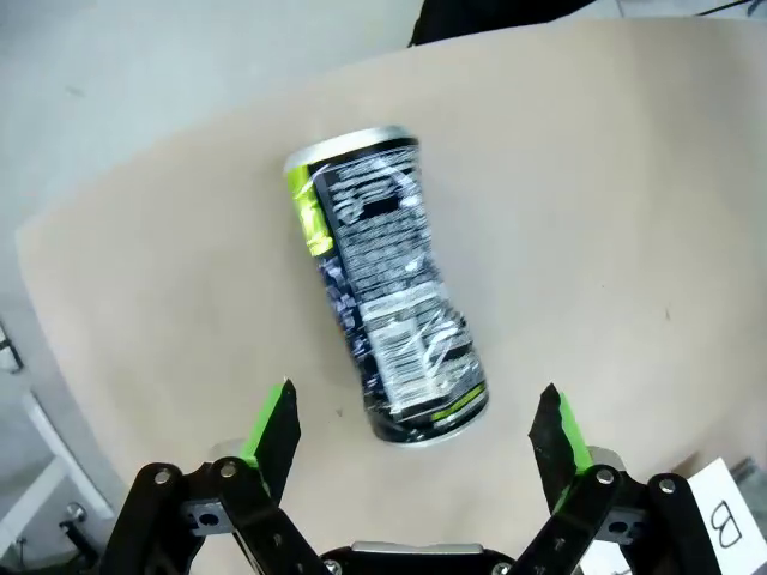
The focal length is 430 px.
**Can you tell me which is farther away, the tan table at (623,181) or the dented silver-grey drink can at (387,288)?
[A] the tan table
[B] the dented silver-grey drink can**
[A] the tan table

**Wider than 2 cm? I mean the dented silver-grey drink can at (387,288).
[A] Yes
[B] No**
[A] Yes

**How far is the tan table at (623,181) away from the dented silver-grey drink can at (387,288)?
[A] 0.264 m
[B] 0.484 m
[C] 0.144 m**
[C] 0.144 m

